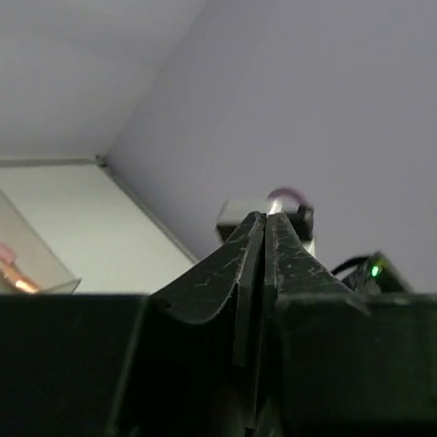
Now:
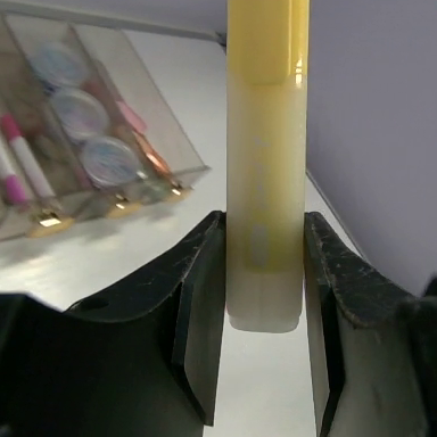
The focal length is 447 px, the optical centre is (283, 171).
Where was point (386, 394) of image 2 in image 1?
on the gripper
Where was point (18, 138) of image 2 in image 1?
out of view
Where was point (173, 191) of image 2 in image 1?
hidden
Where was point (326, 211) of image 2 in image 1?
hidden
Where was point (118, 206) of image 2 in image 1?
out of view
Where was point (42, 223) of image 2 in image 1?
out of view
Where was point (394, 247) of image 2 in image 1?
hidden
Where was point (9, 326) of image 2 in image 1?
on the gripper
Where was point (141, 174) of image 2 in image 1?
hidden
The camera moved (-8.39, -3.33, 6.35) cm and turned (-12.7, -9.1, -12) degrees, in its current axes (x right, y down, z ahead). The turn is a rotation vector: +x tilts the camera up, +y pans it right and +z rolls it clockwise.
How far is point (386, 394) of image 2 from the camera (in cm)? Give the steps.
In image 1: it moves with the camera, so can't triangulate
Depth by eye ≈ 3.9 cm
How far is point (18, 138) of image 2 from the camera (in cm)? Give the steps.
In image 1: out of view, so can't triangulate
Depth by eye ≈ 43.9 cm
